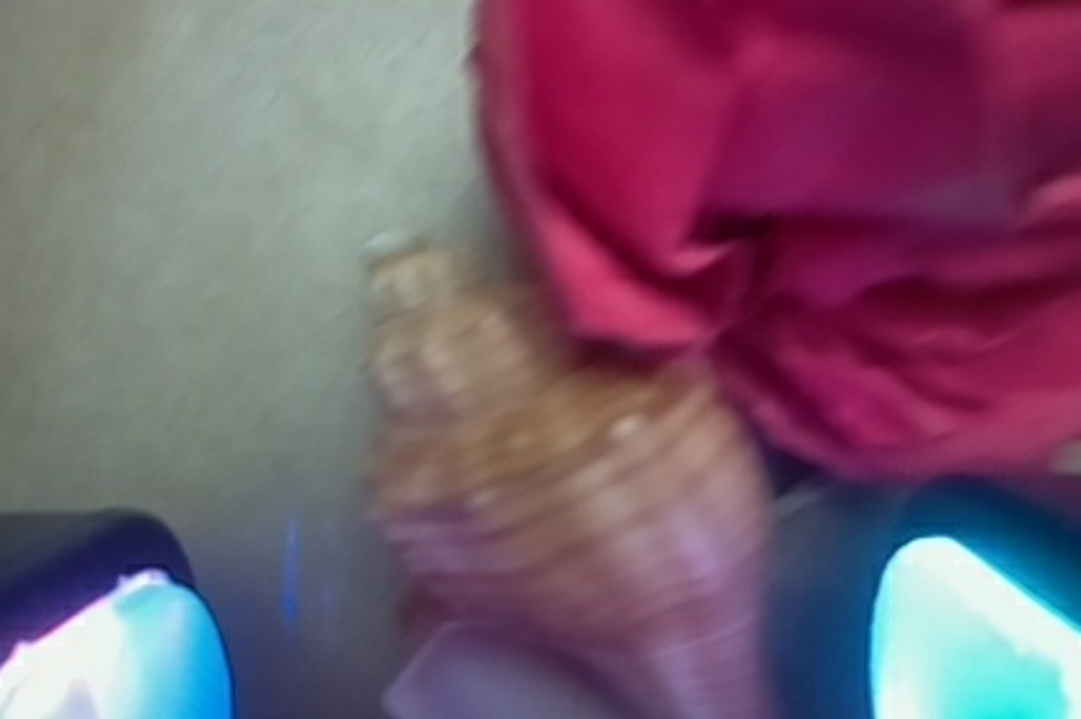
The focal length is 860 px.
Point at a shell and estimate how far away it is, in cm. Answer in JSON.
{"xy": [577, 505], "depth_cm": 5.7}
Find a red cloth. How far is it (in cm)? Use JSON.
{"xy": [826, 130], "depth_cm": 4.4}
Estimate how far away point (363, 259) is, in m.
0.09
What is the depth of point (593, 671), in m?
0.06
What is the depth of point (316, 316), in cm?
8.5
